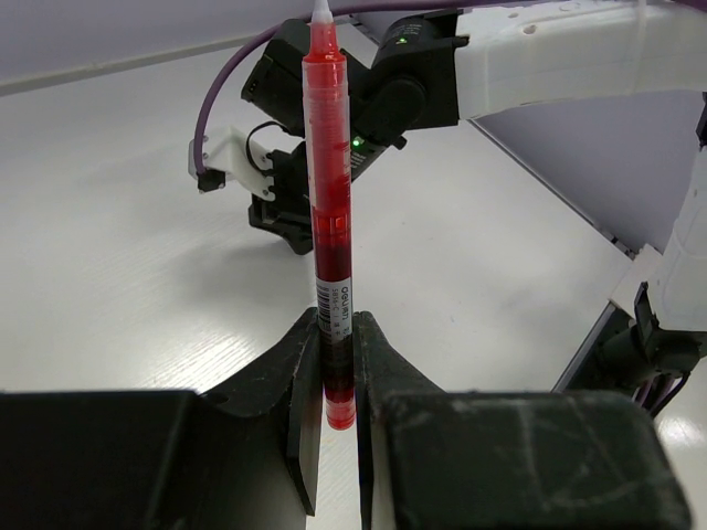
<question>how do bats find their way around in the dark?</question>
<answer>many bats use echolocation, making high-pitched sounds and listening for the echoes.</answer>
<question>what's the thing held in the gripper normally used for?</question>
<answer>writing or marking</answer>
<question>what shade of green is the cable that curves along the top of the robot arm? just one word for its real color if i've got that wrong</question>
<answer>purple</answer>
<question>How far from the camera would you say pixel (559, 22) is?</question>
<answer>267 millimeters</answer>
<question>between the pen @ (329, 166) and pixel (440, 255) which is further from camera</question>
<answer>Pixel (440, 255)</answer>
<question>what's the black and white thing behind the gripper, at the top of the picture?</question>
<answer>it's a robot arm with black joints and white links.</answer>
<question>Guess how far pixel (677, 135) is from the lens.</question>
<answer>646 millimeters</answer>
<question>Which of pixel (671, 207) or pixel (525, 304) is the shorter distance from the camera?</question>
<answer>Pixel (525, 304)</answer>
